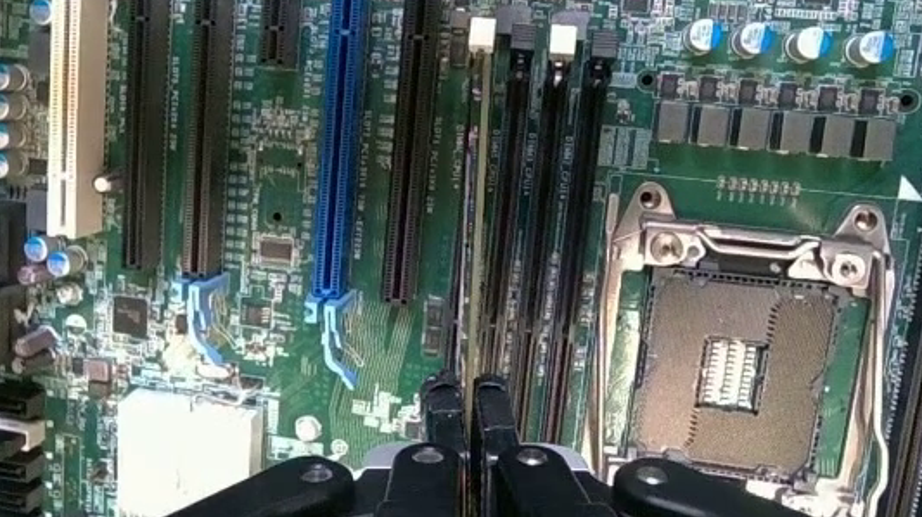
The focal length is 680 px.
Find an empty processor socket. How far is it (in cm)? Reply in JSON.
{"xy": [746, 348], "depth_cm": 18.9}
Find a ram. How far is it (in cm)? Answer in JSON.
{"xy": [466, 296], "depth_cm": 19.9}
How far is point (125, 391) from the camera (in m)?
0.223
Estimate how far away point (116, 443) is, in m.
0.211
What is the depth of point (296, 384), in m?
0.213
